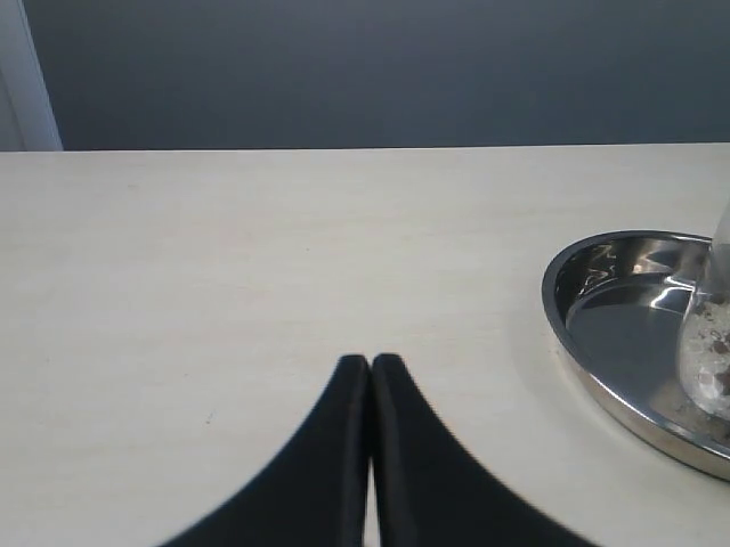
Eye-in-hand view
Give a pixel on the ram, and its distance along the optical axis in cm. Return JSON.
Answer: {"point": null, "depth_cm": null}
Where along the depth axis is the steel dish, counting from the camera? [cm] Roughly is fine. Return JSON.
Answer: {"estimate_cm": 40}
